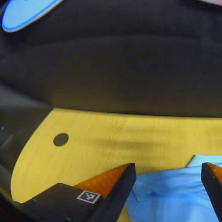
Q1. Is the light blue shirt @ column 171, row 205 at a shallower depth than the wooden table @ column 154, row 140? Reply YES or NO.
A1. YES

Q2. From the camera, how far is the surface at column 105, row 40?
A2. around 0.194 metres

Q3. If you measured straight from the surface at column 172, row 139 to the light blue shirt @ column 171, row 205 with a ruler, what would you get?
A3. around 0.179 metres

